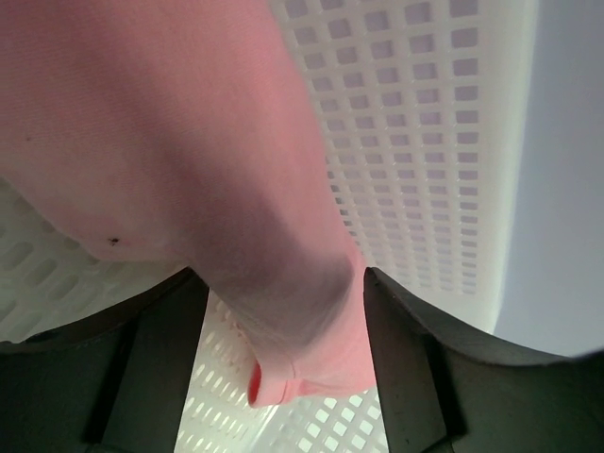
(1) distance from fingertips to the fabric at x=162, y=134?
(A) 1.7 in
(B) 3.0 in
Solution: (B) 3.0 in
